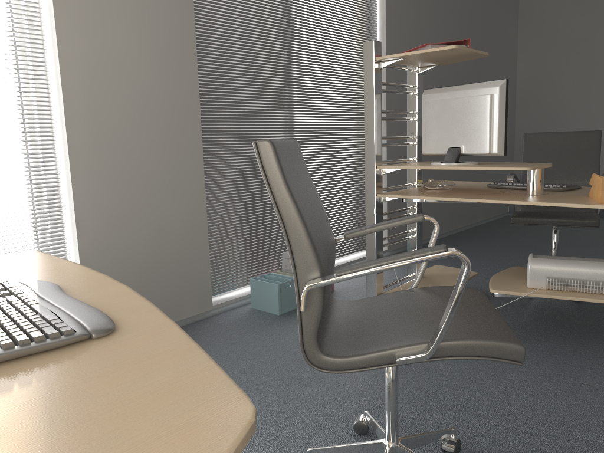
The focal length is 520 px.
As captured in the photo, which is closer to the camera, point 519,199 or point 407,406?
point 407,406

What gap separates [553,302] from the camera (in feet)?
10.7

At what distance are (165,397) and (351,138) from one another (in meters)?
3.80

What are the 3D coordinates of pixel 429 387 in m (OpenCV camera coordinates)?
(0.53, 0.68, 2.20)

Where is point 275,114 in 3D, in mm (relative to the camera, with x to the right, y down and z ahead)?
(-181, -772, 3615)

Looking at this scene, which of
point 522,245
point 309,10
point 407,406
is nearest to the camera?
point 407,406

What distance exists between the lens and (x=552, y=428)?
1.86 meters

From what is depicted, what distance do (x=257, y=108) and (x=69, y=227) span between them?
1460 mm

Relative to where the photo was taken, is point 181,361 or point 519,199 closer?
point 181,361

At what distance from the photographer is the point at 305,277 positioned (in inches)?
51.3

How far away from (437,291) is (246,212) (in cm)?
199

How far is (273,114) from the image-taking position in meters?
3.59

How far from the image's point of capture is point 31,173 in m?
2.54

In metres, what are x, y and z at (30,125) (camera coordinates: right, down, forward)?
(-1.30, -0.48, 2.51)

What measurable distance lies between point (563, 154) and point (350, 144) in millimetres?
1570

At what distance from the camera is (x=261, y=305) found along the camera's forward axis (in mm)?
3277

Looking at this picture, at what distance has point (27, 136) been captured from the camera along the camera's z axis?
241cm

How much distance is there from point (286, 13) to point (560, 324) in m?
2.62

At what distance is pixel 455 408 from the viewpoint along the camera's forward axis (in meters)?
2.02

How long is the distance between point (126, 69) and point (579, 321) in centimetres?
279

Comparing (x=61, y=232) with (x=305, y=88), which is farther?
(x=305, y=88)

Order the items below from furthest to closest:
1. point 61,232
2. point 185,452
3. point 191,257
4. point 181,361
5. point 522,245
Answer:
1. point 522,245
2. point 191,257
3. point 61,232
4. point 181,361
5. point 185,452

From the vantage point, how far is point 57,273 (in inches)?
51.8
